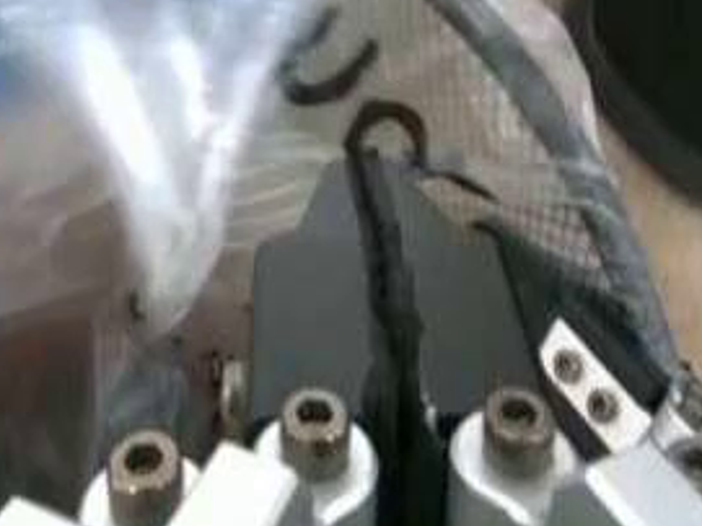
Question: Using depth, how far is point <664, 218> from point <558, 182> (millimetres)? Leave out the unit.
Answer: 520

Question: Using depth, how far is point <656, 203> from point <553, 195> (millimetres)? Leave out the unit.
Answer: 520

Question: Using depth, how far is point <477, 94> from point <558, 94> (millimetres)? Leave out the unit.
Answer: 19

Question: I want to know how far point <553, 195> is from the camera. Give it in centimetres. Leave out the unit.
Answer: 21.3

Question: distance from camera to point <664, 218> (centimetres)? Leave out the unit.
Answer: 69.3

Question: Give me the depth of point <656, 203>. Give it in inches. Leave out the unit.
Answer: 27.3

